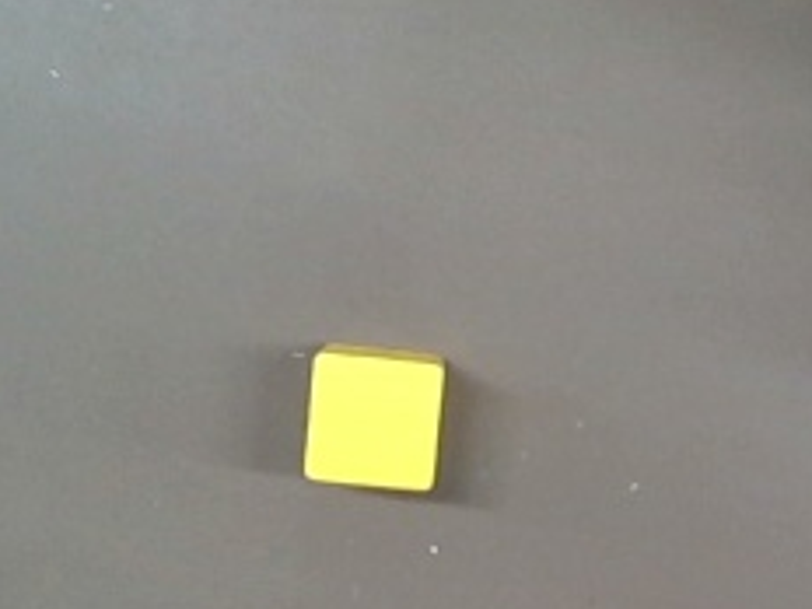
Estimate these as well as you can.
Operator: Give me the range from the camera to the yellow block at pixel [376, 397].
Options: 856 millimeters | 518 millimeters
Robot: 518 millimeters
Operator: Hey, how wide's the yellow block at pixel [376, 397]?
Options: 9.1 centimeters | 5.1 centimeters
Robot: 5.1 centimeters
